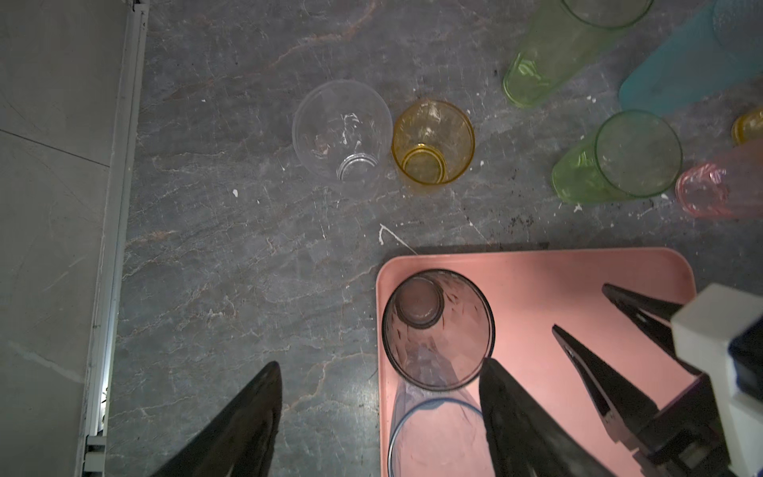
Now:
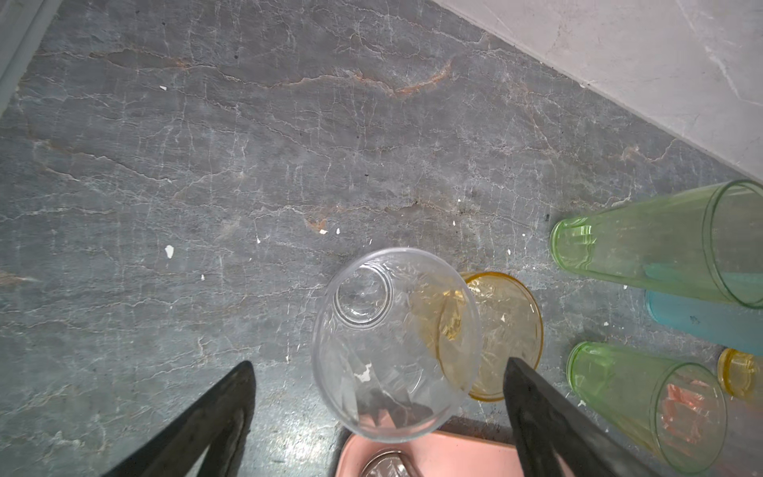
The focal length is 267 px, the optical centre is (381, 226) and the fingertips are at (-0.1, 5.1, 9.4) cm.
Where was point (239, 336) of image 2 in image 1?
[289, 230]
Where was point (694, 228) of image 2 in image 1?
out of view
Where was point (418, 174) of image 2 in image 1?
[376, 84]
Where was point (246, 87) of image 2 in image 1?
[247, 78]
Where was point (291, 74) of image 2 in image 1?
[271, 58]
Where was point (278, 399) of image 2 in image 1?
[326, 263]
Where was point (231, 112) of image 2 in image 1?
[244, 97]
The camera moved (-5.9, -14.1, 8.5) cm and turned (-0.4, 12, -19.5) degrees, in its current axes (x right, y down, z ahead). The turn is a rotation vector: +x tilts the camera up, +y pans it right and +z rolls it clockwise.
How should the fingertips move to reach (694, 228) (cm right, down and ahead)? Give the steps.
In image 1: out of view, so can't triangulate
Depth by eye ≈ 18.3 cm
Right of the camera = (x - centre x) * depth / focal length = (694 - 381) * 18.3 / 267 = 21.5 cm
Down from the camera = (y - centre y) * depth / focal length = (228 - 226) * 18.3 / 267 = 0.1 cm
From the fingertips = (right, down, depth) - fingertips = (21.5, 0.1, 18.3) - (-0.1, 5.1, 9.4) = (21.6, -5.0, 8.9) cm
Between the fingers? no
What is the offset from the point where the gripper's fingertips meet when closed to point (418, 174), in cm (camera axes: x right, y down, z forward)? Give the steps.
In image 1: (376, 84)
Lens distortion: small, but non-square pixels can throw off triangulation
Depth by eye ≈ 28.3 cm
Right of the camera ≈ 3.9 cm
Down from the camera ≈ -5.1 cm
From the fingertips = (right, down, depth) - fingertips = (3.9, -5.1, 28.3) - (-0.1, 5.1, 9.4) = (4.0, -10.2, 18.9) cm
Between the fingers? no
